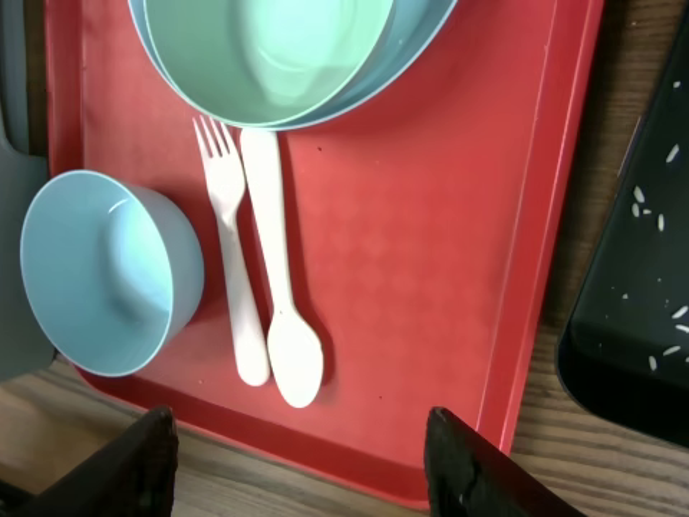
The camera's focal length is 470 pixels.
Which way, and how far, should the hand shift sideways to be centered on the mint-blue bowl at (111, 252)?
1: 13.0 centimeters to the right
2: 13.0 centimeters to the left
2
distance from fingertips to the black tray at (653, 266)?
1: 29.4 centimeters
2: 11.1 centimeters
3: 18.0 centimeters
3
depth from camera for the mint-blue bowl at (111, 252)
1: 64.2 centimeters
2: 31.6 centimeters
2
how much do we shift the wrist sideways to center the fingers on the white spoon at (293, 342)
0.4 centimeters to the left.
How far is the white spoon at (293, 342) in front of your fingers, counting only the direction they point?
1: 6.8 centimeters
2: 14.5 centimeters
2
